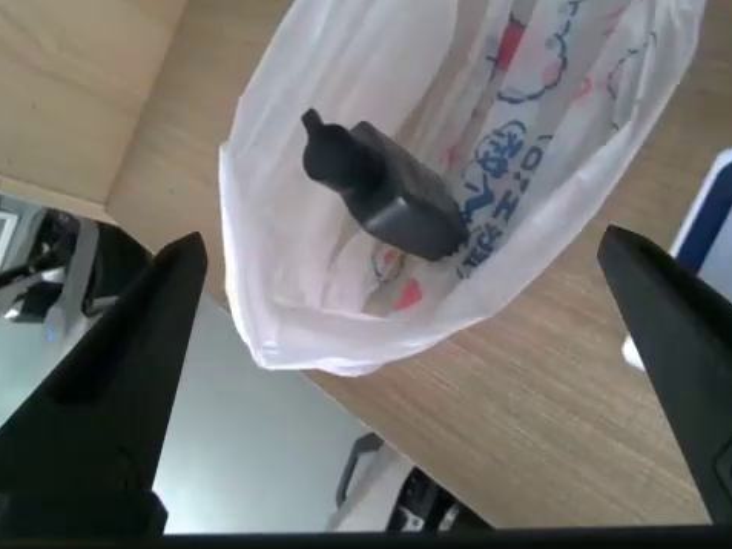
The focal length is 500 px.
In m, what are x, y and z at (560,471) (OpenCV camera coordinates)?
(0.114, 0.116, 0.294)

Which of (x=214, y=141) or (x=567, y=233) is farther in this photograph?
(x=214, y=141)

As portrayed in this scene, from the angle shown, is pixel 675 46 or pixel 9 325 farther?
pixel 9 325

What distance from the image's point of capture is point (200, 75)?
55.0 centimetres

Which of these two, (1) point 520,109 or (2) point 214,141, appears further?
(2) point 214,141

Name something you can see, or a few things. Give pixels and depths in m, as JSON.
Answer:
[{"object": "bag", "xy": [330, 327], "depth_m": 0.308}, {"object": "scanner", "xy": [407, 201], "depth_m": 0.271}]

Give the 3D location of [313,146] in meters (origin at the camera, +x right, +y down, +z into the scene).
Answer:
(-0.026, -0.065, 0.251)

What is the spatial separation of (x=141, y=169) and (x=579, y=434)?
529mm

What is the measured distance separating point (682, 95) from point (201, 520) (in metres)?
1.613

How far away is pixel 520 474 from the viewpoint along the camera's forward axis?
30.5 centimetres

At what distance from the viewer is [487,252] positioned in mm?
337

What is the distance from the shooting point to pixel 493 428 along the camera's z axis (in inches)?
12.56

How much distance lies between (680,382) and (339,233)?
30.5cm

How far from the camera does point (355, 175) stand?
0.256 metres

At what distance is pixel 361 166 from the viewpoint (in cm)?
25.5

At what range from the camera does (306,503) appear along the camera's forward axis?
1.308 m

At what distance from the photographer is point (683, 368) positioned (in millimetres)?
89

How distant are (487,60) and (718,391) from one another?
32.8cm
